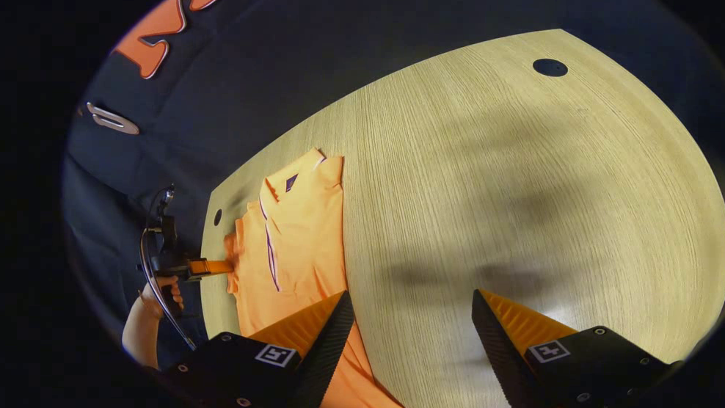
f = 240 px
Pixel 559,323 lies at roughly 6.9 centimeters from the camera.
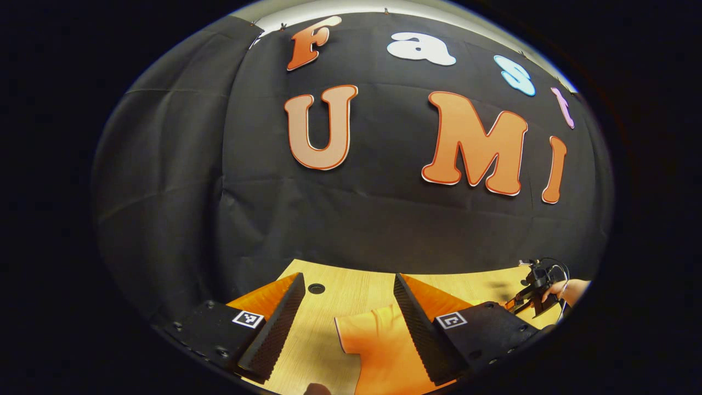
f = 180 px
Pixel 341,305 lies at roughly 42.6 centimeters from the camera.
